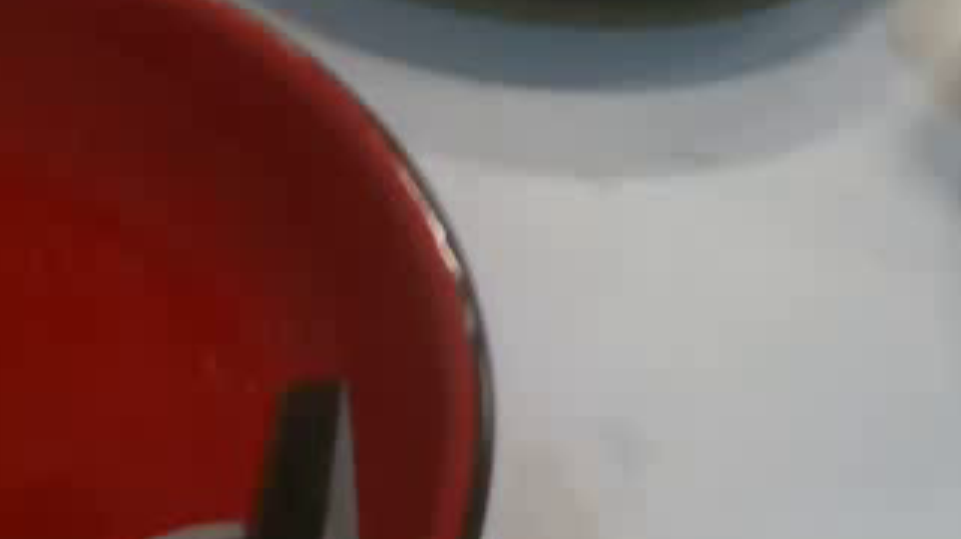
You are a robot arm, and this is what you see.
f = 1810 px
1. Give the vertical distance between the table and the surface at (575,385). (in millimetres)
Its height is 0 mm.
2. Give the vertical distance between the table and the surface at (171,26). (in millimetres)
It's 31 mm up.
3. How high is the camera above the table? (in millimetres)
It's 277 mm up.
